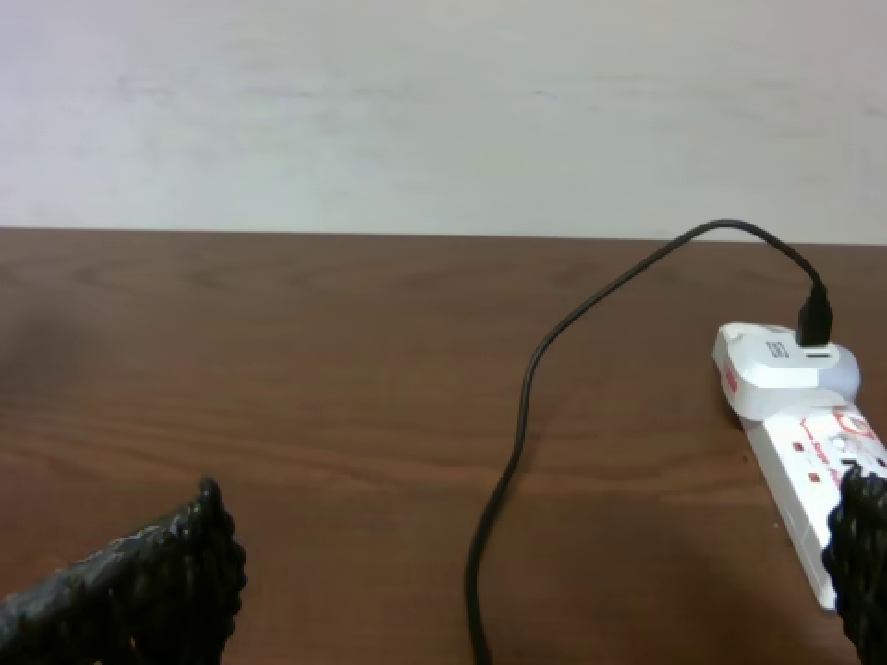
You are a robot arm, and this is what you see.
Sideways adjustment for the black plug seen at column 814, row 329?
[A] 16.1 cm right
[B] 16.1 cm left
Answer: [A]
Distance from the jaw tips to the black plug seen at column 814, row 329 along the approach axis?
[A] 43.6 cm
[B] 23.3 cm
[C] 12.5 cm
Answer: [B]
